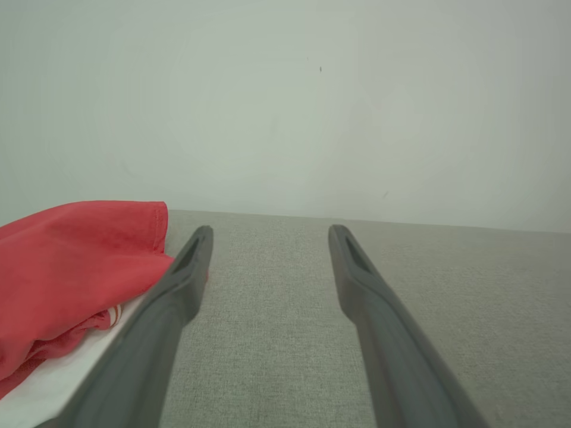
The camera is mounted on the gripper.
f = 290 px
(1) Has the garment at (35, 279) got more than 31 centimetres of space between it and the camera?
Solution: no
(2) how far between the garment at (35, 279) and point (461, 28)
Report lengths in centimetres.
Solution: 74.6 centimetres
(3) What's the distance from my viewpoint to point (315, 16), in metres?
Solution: 0.541 metres
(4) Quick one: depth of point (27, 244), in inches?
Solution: 7.6 inches
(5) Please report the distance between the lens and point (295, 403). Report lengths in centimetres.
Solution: 20.1 centimetres
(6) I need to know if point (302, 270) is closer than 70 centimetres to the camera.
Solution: yes
